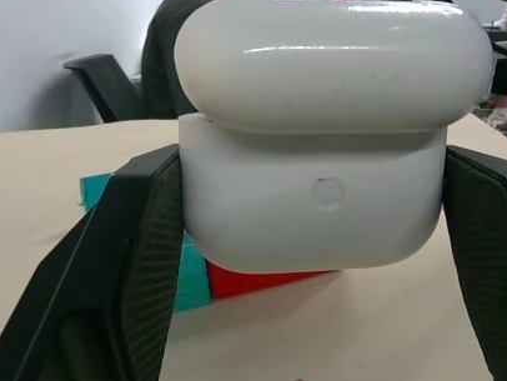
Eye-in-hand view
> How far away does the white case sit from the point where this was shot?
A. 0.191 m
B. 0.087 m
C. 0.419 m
B
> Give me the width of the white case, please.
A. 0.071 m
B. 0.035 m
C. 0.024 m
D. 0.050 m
D
